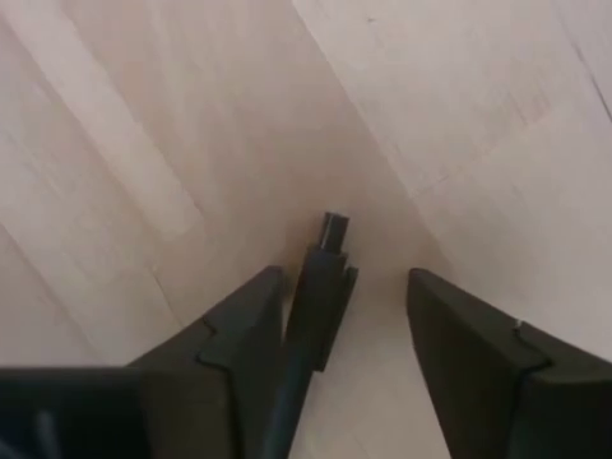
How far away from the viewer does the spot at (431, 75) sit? I'd estimate 10 centimetres.
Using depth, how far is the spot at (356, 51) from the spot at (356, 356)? Estimated: 7 centimetres.
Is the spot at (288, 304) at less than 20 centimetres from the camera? yes
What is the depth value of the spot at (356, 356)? I'd estimate 11 centimetres.
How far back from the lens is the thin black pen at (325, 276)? About 10 centimetres.
